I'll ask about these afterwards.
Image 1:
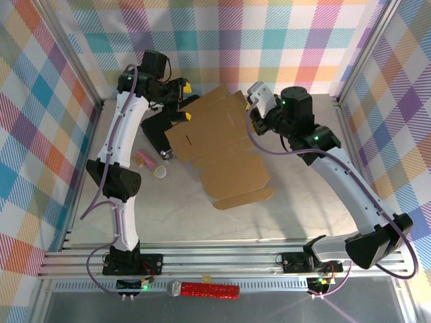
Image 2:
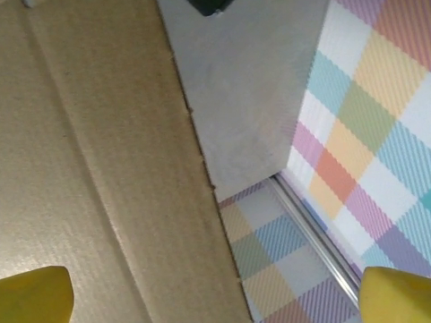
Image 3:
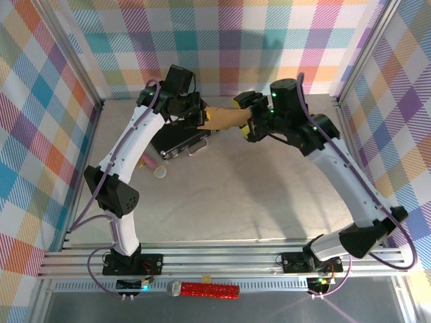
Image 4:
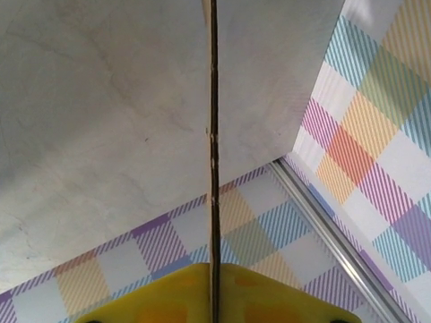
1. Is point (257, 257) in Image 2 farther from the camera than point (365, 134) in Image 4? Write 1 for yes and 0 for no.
1
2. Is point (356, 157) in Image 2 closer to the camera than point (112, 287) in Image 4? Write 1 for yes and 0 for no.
1
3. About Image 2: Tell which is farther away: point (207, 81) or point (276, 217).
Point (276, 217).
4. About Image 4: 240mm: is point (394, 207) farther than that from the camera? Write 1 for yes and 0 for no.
1
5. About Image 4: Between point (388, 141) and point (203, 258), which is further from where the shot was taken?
Point (203, 258).
